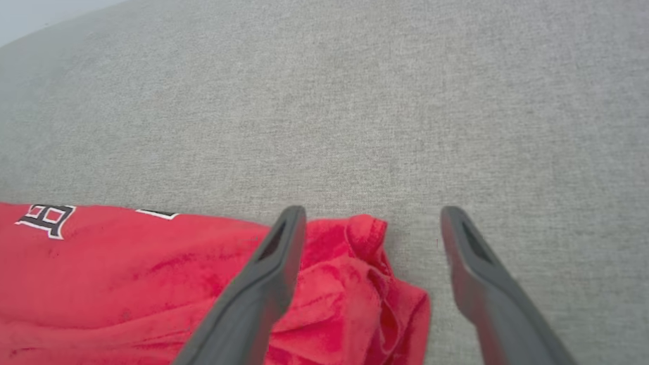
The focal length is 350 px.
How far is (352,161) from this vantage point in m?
0.200

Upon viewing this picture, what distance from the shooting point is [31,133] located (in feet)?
1.151

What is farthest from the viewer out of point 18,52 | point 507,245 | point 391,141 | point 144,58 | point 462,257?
point 18,52

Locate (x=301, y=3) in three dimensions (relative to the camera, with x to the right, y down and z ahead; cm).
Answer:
(-1.9, -15.5, 30.6)

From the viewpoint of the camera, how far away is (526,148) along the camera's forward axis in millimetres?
169

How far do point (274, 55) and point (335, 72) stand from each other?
2.43 inches

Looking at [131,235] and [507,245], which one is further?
[131,235]

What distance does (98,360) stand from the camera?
0.671 ft

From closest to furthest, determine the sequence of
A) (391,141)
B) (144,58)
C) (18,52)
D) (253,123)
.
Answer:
(391,141), (253,123), (144,58), (18,52)

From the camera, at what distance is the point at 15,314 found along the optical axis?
238mm

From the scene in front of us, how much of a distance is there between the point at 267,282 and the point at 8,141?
408 millimetres

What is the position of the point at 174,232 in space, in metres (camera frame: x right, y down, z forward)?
(-0.086, 0.029, 0.210)

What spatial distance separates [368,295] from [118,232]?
0.543ft

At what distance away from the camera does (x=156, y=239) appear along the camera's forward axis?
0.692ft

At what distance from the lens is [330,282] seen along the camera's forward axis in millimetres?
152

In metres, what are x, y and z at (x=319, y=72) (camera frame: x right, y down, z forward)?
(-0.003, -0.077, 0.248)

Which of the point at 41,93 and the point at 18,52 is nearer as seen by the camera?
the point at 41,93

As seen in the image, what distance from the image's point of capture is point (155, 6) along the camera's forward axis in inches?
16.50

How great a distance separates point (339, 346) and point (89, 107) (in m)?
0.320

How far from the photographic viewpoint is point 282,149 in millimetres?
224

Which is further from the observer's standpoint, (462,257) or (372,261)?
(372,261)

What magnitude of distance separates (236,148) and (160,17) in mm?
247

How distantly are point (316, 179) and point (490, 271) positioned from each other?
0.136 m
